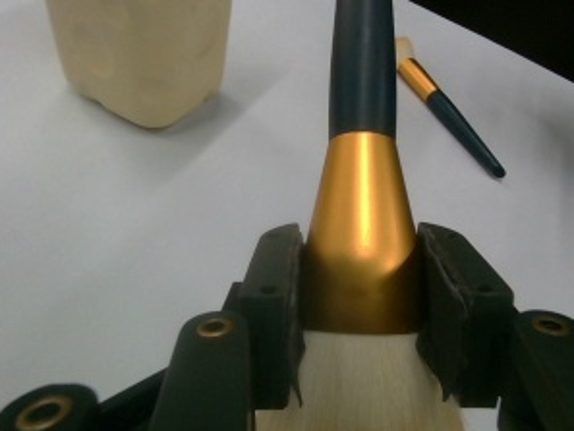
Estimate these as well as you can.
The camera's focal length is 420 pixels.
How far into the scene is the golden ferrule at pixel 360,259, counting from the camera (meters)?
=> The camera is 0.080 m from the golden ferrule at pixel 360,259.
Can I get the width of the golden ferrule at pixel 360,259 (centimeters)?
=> It measures about 2.1 cm.
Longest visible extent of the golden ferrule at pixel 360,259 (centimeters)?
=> 4.1 cm, roughly.
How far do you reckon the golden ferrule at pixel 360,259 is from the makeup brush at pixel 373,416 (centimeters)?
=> Around 2.8 cm.
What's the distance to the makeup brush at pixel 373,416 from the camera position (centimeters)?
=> 7.4 cm, roughly.
